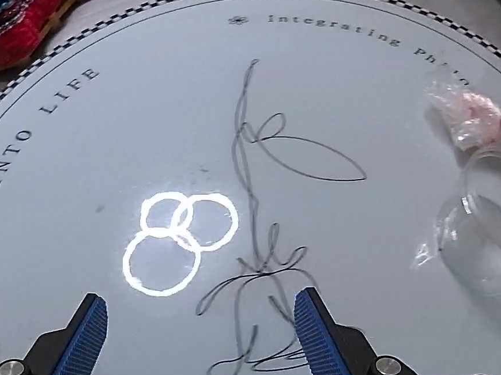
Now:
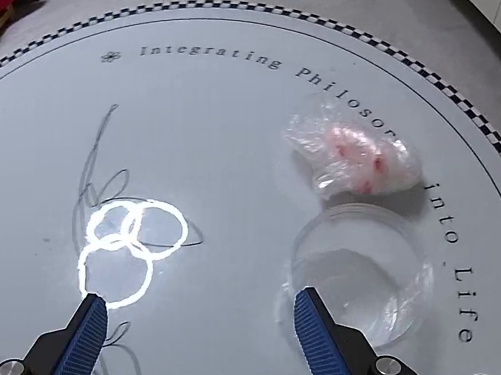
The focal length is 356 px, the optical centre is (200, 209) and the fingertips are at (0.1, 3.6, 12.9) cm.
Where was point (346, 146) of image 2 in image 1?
[476, 107]
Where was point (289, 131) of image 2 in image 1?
[431, 90]
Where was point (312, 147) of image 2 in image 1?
[451, 106]
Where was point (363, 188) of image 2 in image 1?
[490, 143]
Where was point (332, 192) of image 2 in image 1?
[468, 145]
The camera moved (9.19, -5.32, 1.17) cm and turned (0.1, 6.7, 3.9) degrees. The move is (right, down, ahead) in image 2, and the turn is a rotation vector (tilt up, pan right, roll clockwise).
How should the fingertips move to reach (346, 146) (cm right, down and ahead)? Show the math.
Match in image 1: (476, 107)
Lens distortion: too large to triangulate
Estimated depth ≈ 23.1 cm
Right of the camera ≈ 10.2 cm
Down from the camera ≈ -4.4 cm
From the fingertips = (right, down, depth) − fingertips = (10.2, -4.4, 23.1) − (0.1, 3.6, 12.9) = (10.1, -8.0, 10.2) cm
Would the fingertips close on that exact spot? no
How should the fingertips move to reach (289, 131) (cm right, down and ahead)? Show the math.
Match in image 1: (431, 90)
Lens distortion: too large to triangulate
Estimated depth ≈ 25.2 cm
Right of the camera ≈ 6.5 cm
Down from the camera ≈ -5.8 cm
From the fingertips = (right, down, depth) − fingertips = (6.5, -5.8, 25.2) − (0.1, 3.6, 12.9) = (6.4, -9.4, 12.3) cm
Would the fingertips close on that exact spot? no
